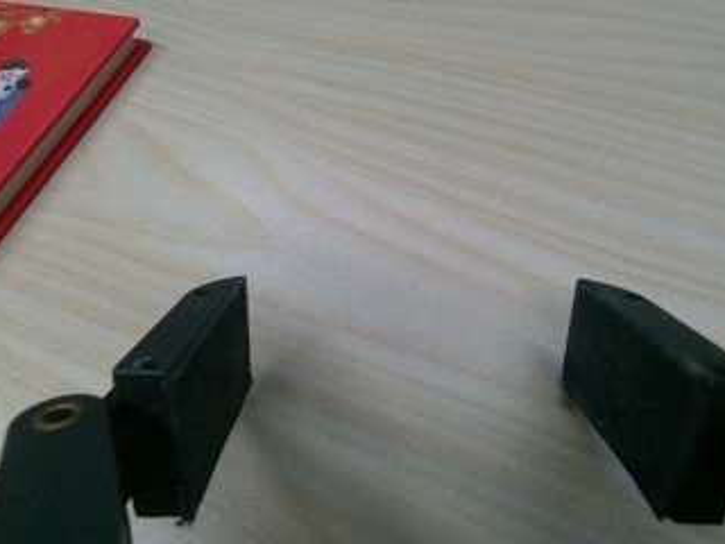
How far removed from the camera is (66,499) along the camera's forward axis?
0.045 metres

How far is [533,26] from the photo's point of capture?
16.9 centimetres

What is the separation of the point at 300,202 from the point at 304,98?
42 mm

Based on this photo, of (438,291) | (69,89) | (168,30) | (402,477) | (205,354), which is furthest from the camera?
(168,30)

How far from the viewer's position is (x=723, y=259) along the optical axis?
4.67 inches

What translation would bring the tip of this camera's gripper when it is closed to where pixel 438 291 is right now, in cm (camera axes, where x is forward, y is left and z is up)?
(0.5, -1.0, 0.2)

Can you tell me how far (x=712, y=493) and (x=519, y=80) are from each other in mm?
128

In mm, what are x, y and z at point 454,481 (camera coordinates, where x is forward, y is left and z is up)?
(95, -18, -40)

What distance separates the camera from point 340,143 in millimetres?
144

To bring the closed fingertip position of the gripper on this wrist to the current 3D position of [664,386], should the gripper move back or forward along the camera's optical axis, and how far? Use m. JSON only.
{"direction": "back", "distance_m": 0.047}

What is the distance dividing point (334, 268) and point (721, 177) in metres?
0.107

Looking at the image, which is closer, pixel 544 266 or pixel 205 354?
pixel 205 354

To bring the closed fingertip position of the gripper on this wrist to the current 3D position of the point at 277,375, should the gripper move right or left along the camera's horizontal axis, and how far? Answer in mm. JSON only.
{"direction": "left", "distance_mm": 27}

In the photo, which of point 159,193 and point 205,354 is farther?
point 159,193

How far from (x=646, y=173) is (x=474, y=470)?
3.69 inches

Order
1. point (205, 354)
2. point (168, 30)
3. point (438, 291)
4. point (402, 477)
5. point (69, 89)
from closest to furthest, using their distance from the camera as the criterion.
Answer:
point (205, 354)
point (402, 477)
point (438, 291)
point (69, 89)
point (168, 30)

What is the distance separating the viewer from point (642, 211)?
12.7 cm

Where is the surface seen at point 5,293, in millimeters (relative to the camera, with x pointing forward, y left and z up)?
(122, 89, -5)

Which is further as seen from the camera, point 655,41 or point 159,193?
point 655,41

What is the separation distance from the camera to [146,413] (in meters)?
0.060

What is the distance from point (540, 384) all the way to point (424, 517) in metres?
0.036

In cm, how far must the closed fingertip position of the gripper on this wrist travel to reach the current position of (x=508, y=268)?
2.9

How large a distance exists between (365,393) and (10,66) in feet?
0.489

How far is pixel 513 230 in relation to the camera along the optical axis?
12.6cm

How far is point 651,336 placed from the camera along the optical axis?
0.068 metres

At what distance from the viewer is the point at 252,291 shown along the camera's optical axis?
0.119 meters

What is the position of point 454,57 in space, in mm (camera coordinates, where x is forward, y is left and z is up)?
(162, -30, 71)
